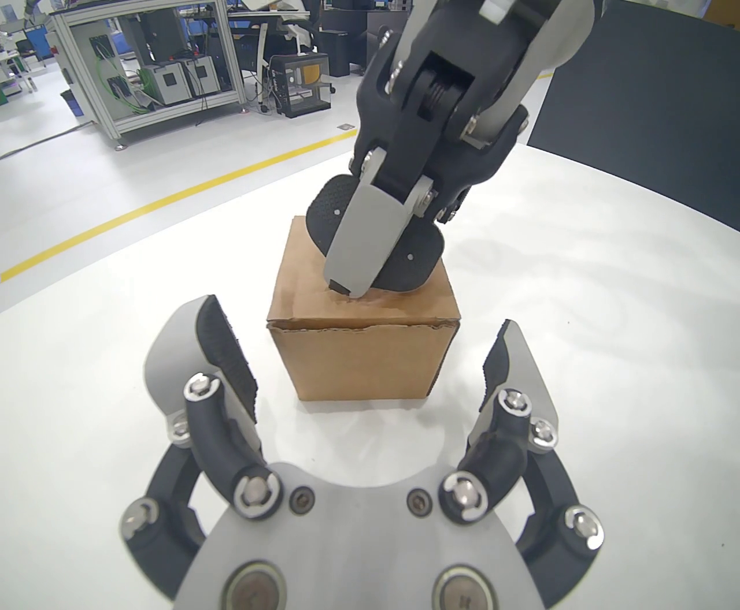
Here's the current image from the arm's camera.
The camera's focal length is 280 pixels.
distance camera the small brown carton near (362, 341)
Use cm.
Depth: 12 centimeters.
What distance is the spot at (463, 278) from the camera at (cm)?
Somewhere near 25 centimeters.
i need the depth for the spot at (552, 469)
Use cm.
Estimated at 7 centimeters.
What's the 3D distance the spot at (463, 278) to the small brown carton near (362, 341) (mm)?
Close to 159 millimeters.
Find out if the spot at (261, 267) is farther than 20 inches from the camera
nope
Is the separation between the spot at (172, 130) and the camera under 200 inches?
yep
